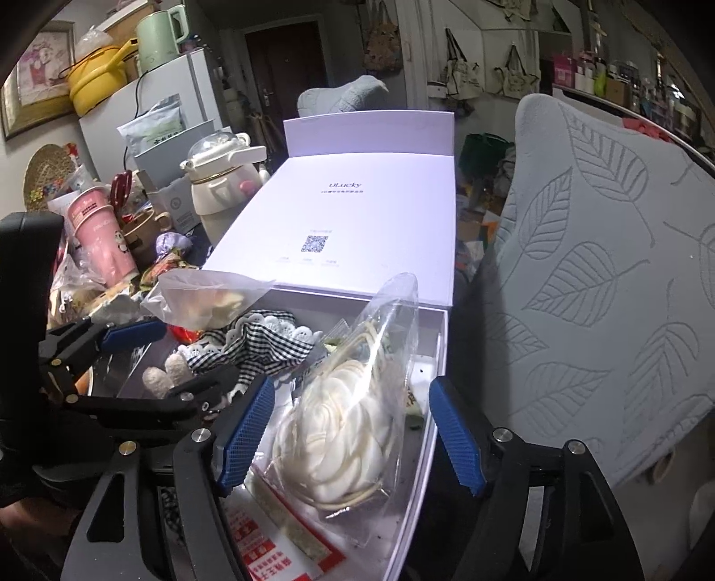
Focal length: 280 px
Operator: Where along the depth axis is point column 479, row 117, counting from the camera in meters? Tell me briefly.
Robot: About 1.471 m from the camera.
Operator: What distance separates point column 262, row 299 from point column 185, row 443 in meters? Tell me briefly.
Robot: It's about 0.161 m.
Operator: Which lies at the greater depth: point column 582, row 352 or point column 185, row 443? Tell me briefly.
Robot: Point column 582, row 352 is farther.
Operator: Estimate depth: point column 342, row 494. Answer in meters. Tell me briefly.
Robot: Its depth is about 0.096 m.
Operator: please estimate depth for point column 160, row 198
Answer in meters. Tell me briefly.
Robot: That's 0.379 m.
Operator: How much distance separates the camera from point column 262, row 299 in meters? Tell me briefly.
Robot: Point column 262, row 299 sits about 0.217 m away.
